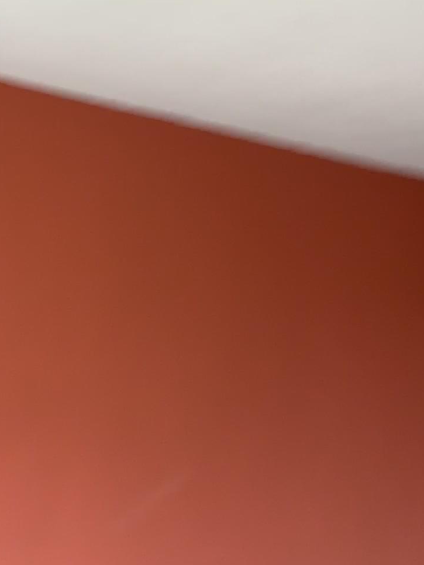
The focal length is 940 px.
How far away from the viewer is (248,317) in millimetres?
2583

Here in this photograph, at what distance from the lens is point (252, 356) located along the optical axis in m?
2.58

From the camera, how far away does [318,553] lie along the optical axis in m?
2.68

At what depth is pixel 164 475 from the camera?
2.39 metres

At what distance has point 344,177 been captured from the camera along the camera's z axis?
9.29 feet

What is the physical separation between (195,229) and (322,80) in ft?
1.80

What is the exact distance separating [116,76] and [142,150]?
11.6 inches

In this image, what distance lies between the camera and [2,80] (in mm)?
2162

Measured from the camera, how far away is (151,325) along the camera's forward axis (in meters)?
2.39

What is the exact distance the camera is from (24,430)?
215 cm

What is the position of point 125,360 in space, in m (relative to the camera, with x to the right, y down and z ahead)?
(-0.22, 0.20, 2.33)

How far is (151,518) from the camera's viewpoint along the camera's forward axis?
235 cm

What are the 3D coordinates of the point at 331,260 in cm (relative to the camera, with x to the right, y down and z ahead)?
(35, -7, 279)

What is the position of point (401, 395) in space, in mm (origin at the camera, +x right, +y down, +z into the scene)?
(584, 352, 2939)
